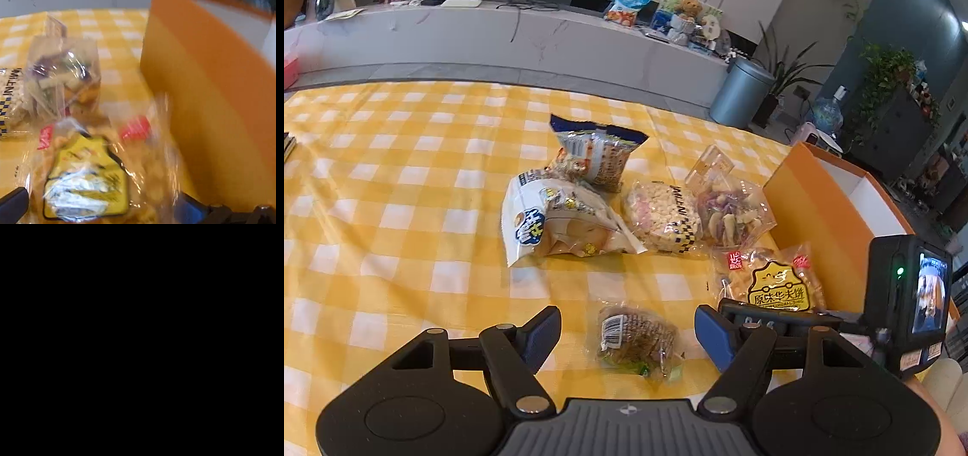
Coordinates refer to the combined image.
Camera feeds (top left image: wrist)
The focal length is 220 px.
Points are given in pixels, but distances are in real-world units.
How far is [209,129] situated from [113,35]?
237 mm

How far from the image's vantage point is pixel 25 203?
9.6 centimetres

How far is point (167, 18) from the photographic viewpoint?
0.621 feet

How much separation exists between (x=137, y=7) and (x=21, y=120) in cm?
157.3

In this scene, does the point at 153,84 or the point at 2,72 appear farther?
the point at 153,84

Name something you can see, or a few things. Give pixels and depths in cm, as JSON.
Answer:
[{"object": "waffle pack", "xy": [89, 185], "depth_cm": 9.2}, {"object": "orange box", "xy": [215, 105], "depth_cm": 14.4}]

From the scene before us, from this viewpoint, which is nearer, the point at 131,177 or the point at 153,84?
the point at 131,177

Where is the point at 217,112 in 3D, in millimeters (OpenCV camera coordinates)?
(54, 0, 142)

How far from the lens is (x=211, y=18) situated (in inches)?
5.28

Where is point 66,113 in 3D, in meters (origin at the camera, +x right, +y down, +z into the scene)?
(-0.052, 0.001, 0.153)

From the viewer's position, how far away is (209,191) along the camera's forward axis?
0.151 meters

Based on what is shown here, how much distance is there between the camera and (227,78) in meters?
0.129

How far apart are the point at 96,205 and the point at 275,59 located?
334 millimetres

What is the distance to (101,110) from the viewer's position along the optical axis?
0.689 ft

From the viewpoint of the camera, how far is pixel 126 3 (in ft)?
4.852

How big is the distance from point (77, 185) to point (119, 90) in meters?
0.154

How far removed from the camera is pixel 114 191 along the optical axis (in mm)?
89

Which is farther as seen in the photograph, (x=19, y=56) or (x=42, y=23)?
(x=42, y=23)
